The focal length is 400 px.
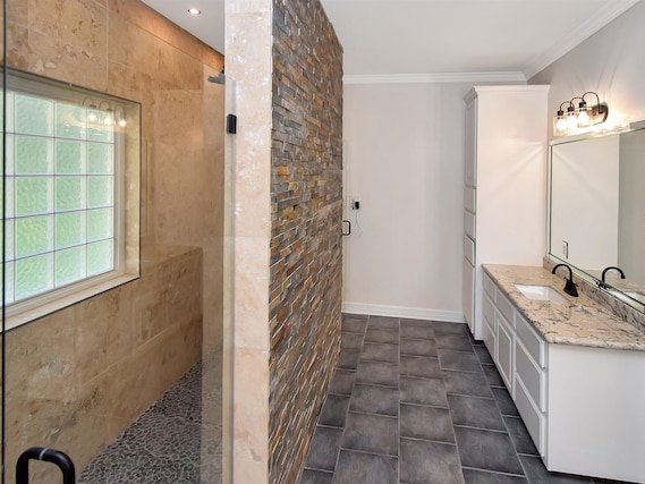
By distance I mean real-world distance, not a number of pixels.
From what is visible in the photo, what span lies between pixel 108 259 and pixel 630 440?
2627 mm

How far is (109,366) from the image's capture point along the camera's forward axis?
1533 mm

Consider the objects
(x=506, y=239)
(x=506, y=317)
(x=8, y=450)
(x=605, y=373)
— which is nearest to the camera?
(x=8, y=450)

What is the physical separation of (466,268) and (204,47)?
10.6 feet

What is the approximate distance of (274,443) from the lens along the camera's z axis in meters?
1.72

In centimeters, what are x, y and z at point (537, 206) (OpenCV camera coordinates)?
(197, -32, 359)

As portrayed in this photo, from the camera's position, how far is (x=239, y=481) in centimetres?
167

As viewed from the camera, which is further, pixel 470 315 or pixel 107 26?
pixel 470 315

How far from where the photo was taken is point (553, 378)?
2095 millimetres

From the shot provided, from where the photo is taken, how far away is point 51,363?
1330mm

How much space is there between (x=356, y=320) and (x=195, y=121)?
132 inches

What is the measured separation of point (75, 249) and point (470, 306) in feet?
11.5

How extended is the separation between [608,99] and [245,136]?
245cm

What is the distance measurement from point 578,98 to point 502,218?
1142mm

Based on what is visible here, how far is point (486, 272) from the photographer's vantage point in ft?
11.5

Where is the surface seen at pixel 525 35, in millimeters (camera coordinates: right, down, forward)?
(1603, -1629, 3109)

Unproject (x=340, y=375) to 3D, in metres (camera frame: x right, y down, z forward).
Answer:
(0.15, 1.08, 3.24)

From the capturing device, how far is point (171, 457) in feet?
5.00

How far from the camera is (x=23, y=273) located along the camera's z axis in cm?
121

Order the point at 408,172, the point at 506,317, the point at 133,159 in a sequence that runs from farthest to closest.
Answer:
1. the point at 408,172
2. the point at 506,317
3. the point at 133,159

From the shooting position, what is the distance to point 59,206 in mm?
1306

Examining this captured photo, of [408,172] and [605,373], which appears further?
[408,172]
